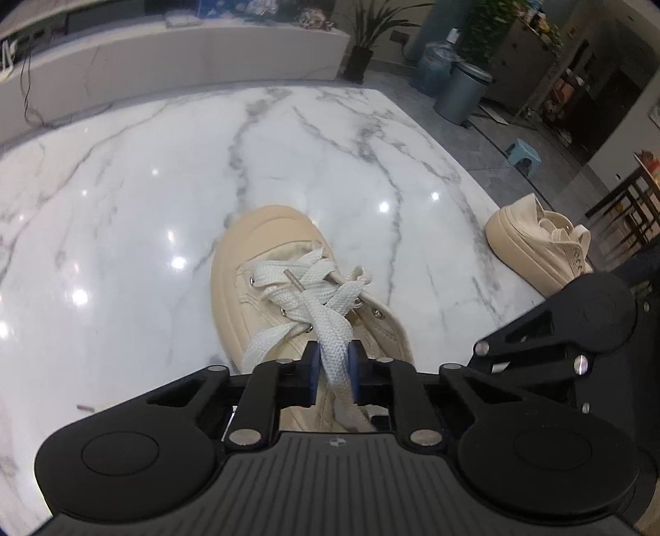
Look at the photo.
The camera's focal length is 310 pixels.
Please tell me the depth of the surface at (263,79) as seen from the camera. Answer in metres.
1.292 m
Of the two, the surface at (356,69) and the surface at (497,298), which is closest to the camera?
The surface at (497,298)
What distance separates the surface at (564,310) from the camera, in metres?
0.113 m
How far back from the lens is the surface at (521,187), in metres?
1.580 m
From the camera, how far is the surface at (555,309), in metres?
0.117 m
